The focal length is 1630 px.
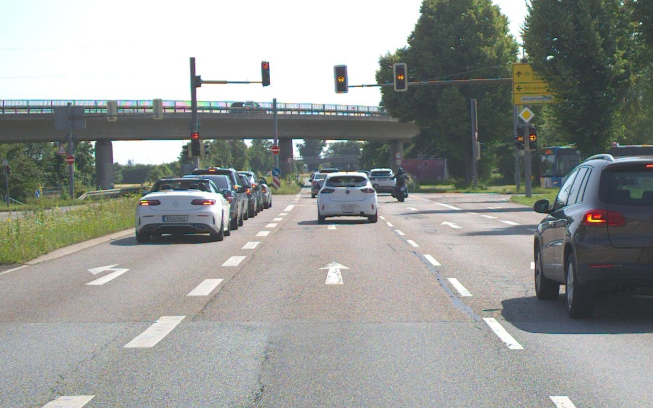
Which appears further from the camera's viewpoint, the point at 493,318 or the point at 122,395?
the point at 493,318

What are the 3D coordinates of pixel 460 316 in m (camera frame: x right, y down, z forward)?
(1.43, 1.19, 17.42)

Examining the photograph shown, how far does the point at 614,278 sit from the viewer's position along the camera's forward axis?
15.1 metres

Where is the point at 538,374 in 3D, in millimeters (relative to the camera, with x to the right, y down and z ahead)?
(1613, 1292, 12407)

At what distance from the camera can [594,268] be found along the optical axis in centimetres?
1583

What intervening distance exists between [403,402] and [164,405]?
5.15 ft

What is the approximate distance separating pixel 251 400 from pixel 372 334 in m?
4.59

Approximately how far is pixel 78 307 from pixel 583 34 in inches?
1882

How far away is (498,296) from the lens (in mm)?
20100

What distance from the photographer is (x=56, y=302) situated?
758 inches

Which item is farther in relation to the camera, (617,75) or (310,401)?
(617,75)

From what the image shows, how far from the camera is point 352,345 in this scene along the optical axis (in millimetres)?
14383

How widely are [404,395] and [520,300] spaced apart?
8.56 metres

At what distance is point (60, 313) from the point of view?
58.3 feet

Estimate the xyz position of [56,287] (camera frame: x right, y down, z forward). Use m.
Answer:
(-3.56, 1.10, 21.66)

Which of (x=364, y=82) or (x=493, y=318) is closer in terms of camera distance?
(x=493, y=318)

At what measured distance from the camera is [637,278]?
49.7ft

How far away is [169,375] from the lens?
1216 centimetres

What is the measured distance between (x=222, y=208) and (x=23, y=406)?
23.8 meters

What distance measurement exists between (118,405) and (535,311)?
26.3ft

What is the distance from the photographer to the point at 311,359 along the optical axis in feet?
44.0

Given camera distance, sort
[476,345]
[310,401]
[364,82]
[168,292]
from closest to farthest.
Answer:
[310,401] < [476,345] < [168,292] < [364,82]

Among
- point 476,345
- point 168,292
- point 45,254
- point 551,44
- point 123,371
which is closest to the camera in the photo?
point 123,371
